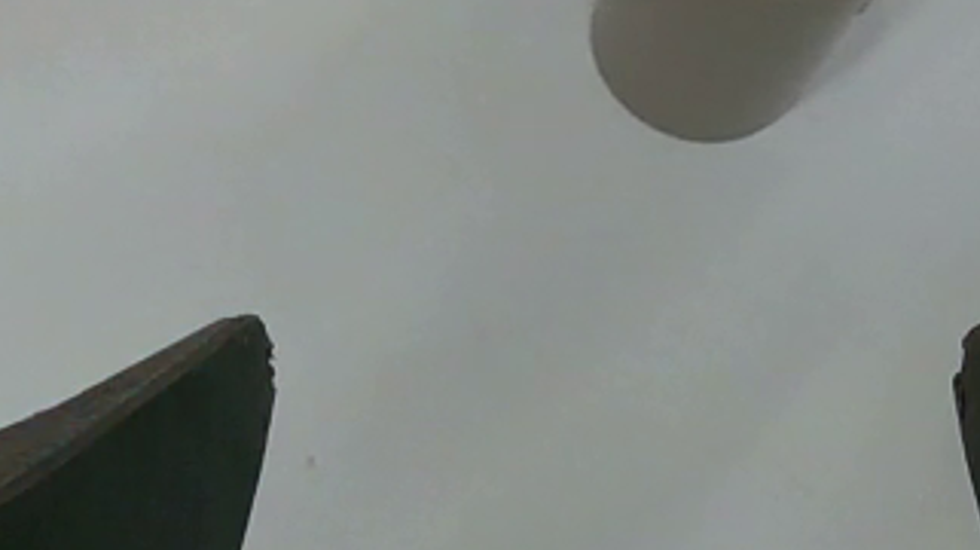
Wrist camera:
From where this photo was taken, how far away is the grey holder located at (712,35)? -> 461 mm from the camera.
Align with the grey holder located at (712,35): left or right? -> right
